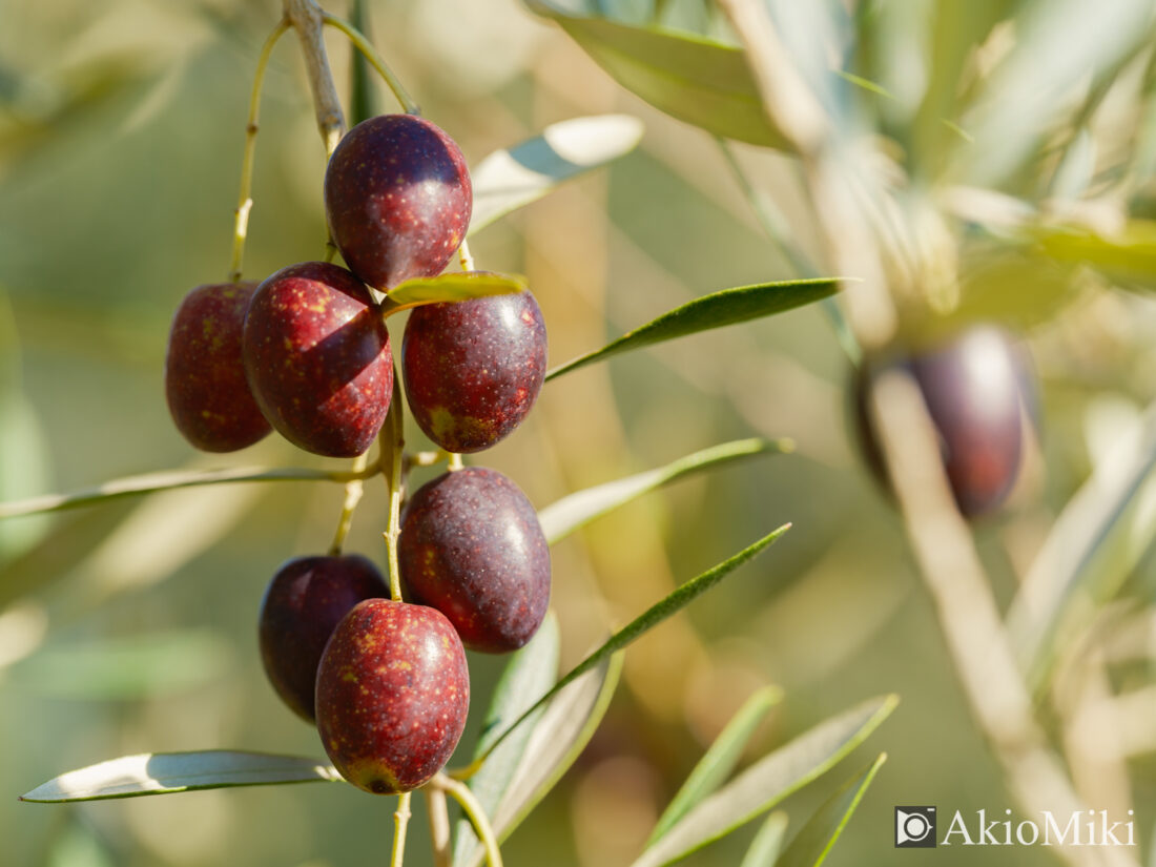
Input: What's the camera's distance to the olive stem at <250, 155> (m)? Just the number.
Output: 0.213
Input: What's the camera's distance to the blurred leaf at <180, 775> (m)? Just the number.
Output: 0.201
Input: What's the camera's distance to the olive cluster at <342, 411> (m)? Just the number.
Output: 0.183
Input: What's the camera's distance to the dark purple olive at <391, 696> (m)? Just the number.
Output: 0.186
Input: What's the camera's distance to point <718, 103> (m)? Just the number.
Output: 0.221
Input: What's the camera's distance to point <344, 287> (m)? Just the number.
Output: 0.185
